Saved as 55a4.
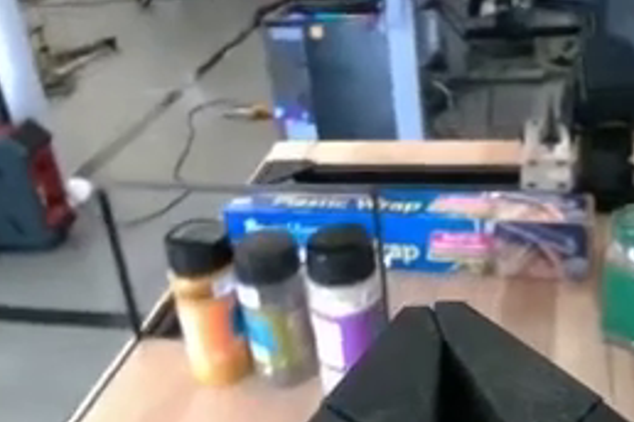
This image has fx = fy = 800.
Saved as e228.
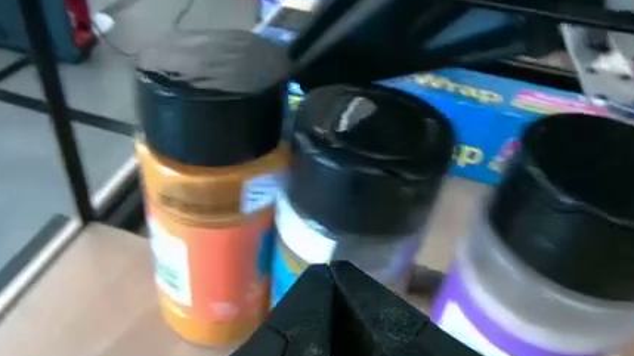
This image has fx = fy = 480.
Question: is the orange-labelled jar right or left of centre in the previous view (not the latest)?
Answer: left

